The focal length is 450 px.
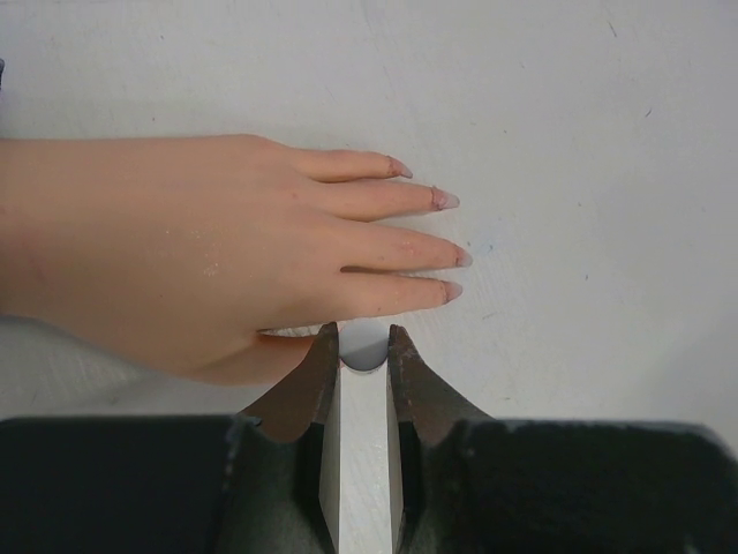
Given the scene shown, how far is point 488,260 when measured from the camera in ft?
0.781

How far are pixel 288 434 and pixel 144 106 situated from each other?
15.3 cm

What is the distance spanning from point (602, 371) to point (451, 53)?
0.203m

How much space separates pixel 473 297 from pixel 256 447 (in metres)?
0.198

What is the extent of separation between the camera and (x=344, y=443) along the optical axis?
7.31 inches

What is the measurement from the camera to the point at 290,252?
0.491 ft

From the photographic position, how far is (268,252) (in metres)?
0.145

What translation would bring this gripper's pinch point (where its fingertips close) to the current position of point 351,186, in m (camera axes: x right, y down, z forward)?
(-0.006, -0.055, 0.026)

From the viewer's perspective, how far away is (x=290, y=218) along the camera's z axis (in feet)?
0.496

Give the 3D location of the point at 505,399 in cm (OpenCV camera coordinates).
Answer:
(6.8, 5.9, 23.0)

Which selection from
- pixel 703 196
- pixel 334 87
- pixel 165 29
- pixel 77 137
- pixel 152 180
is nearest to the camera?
pixel 152 180

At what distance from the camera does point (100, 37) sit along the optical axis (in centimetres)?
16.4

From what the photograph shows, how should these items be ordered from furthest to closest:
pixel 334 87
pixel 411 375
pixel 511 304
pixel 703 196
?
1. pixel 703 196
2. pixel 511 304
3. pixel 334 87
4. pixel 411 375

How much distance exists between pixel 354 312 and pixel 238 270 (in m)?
0.048

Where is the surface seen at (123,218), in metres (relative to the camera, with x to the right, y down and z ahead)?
(-0.068, -0.018, 0.124)

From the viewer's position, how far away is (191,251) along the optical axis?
0.133 meters

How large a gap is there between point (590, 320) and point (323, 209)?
191 millimetres

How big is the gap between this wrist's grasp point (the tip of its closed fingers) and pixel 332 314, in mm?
20

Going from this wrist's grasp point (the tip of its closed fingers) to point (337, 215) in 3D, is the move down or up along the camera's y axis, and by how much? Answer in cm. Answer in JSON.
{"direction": "up", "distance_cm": 4.3}

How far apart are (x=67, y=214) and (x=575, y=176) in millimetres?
272

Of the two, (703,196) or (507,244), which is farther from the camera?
(703,196)

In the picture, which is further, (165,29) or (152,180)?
(165,29)

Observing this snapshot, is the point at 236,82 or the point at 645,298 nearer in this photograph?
the point at 236,82

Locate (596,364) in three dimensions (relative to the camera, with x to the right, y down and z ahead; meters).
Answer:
(0.134, 0.048, 0.267)

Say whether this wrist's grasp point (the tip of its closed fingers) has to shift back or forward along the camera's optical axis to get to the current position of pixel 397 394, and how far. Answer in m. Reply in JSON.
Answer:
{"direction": "back", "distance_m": 0.059}

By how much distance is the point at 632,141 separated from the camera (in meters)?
0.321

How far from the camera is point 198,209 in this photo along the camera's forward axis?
0.135m
